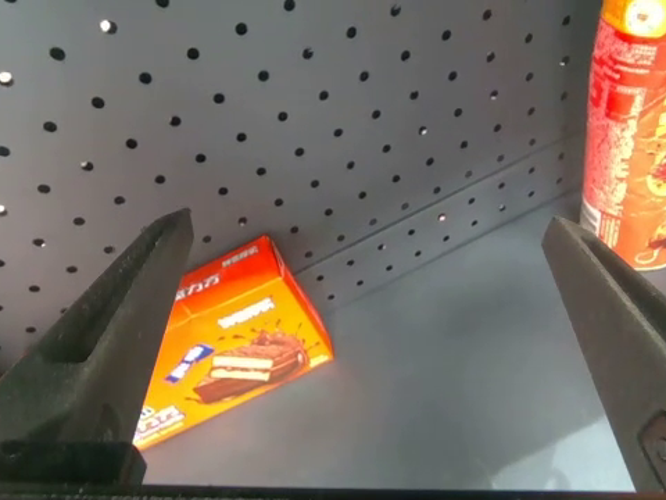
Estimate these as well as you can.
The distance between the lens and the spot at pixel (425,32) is 23.5 centimetres.
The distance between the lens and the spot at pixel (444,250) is 35.3 centimetres.
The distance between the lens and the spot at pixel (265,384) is 31.6 centimetres.
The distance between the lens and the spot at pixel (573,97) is 29.6 centimetres.
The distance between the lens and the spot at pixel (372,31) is 22.5 centimetres.
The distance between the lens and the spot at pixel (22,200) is 22.0 centimetres.
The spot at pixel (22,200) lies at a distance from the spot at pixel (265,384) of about 18.5 centimetres.
